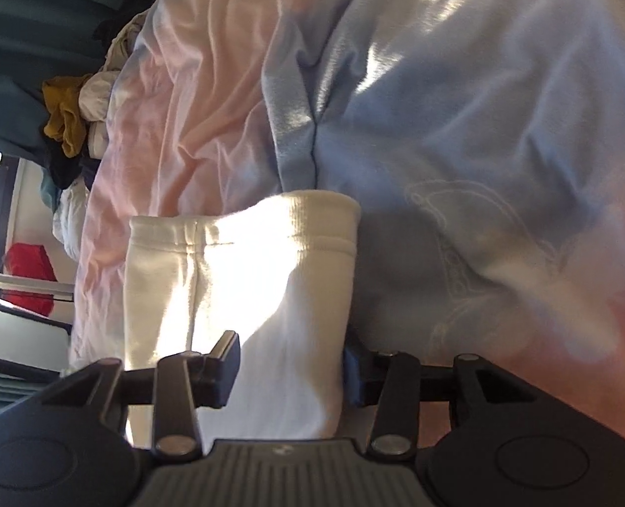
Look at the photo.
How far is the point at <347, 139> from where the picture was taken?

I'd estimate 0.171 m.

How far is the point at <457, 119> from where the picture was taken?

I'd estimate 0.136 m.

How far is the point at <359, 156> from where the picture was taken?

I'd estimate 0.165 m.

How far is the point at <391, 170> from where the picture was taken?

I'd estimate 0.153 m.

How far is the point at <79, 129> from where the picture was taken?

I'd estimate 0.849 m.

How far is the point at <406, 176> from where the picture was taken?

I'd estimate 0.148 m.

